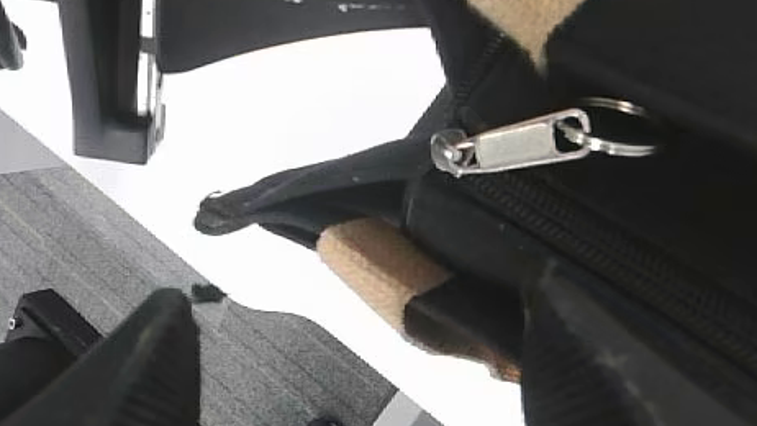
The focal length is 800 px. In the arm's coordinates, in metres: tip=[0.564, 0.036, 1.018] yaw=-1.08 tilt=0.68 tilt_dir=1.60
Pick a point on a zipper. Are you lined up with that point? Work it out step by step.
Zipper: at (630, 266)
Spot straight below the gripper: (513, 273)
Error right in the picture ~ 0.022 m
Error up in the picture ~ 0.004 m
Picture right, in the arm's axes = (cos(yaw), sin(yaw)) = (cos(-1.08), sin(-1.08)) = (0.471, -0.882)
Picture up, in the arm's axes = (-sin(yaw), cos(yaw)) = (0.882, 0.471)
Move = error right * picture right + error up * picture up = 0.022 * (0.471, -0.882) + 0.004 * (0.882, 0.471) = (0.014, -0.018) m
Goal = tip + move = (0.564, 0.036) + (0.014, -0.018) = (0.578, 0.018) m
Distance to move = sqrt(0.014**2 + (-0.018)**2) = 0.023 m
Lined up (within 0.02 m)? 0.023 >= 0.02, so no
